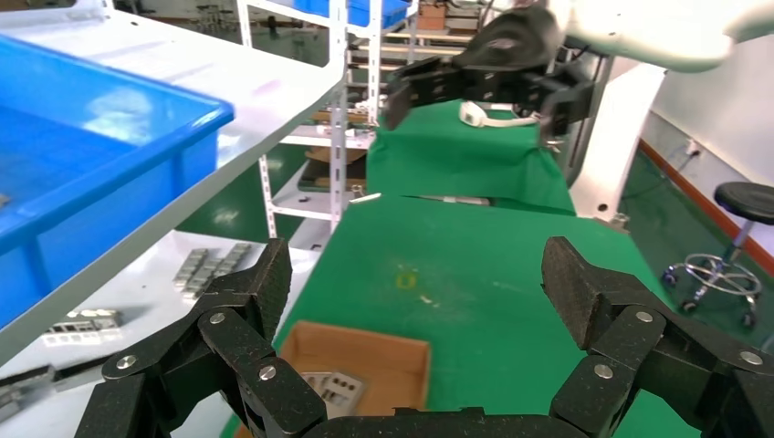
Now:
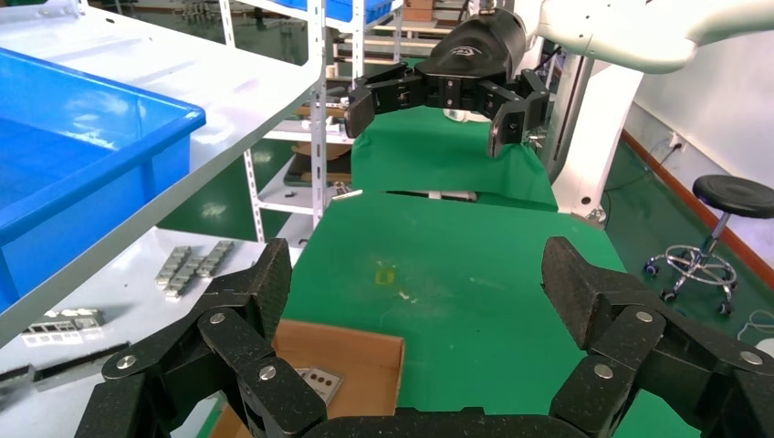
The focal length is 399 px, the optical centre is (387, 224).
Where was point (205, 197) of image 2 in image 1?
[219, 202]
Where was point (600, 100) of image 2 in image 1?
[617, 106]
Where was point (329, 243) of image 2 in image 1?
[348, 246]
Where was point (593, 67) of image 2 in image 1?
[612, 71]
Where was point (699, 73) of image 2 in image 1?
[718, 80]
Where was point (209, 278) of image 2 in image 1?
hidden
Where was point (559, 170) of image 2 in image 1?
[575, 176]
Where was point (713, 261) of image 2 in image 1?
[735, 270]
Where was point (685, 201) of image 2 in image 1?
[704, 209]
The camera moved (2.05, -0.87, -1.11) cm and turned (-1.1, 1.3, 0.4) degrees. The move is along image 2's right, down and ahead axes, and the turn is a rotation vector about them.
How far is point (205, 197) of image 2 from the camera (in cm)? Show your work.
In image 1: (219, 202)
Lens distortion: small
Without the rotation = (219, 202) rotated by (1.1, -1.3, -0.4) degrees = (208, 195)
Disparity in x = 208 - 205 = 3 px, too small to triangulate
Depth by eye ≈ 242.2 cm
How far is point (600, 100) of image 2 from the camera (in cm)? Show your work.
In image 1: (617, 106)
Lens distortion: small
Without the rotation = (617, 106) rotated by (1.1, -1.3, -0.4) degrees = (606, 98)
Disparity in x = 606 - 600 = 6 px, too small to triangulate
Depth by eye ≈ 171.9 cm
